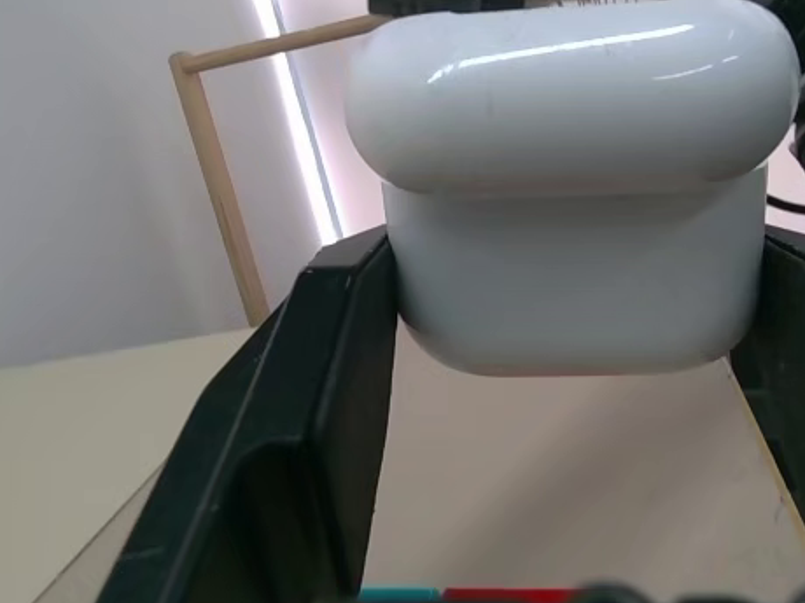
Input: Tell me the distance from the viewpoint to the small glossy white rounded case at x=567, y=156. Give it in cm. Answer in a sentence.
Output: Relative to the camera, the small glossy white rounded case at x=567, y=156 sits at a depth of 7.5 cm.
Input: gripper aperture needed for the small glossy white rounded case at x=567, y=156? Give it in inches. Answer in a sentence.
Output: The span of the small glossy white rounded case at x=567, y=156 from edge to edge is 1.8 in.
